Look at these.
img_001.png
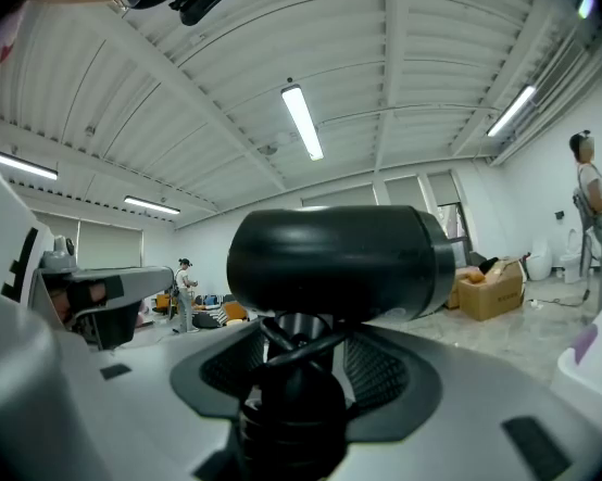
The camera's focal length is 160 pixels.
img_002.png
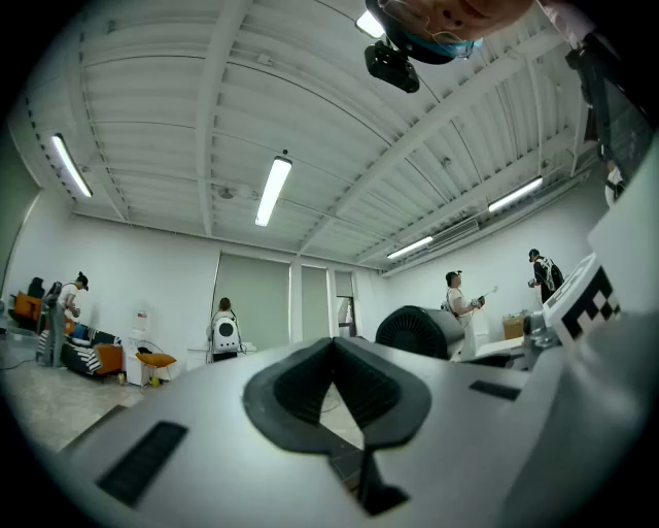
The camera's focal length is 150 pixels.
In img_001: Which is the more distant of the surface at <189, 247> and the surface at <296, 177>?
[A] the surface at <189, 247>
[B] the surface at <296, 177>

A

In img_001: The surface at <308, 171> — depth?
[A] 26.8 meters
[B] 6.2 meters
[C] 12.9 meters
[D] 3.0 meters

D

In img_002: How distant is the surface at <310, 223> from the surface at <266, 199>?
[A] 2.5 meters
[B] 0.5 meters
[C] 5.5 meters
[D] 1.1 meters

D

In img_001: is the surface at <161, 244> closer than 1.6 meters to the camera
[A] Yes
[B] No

B

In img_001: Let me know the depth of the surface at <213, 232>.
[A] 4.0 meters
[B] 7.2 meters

A

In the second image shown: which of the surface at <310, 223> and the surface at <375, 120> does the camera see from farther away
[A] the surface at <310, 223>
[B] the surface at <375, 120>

A

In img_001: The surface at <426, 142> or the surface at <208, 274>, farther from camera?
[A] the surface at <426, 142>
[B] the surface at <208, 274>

B

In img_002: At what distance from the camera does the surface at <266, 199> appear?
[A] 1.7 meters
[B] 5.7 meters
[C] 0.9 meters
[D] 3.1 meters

A

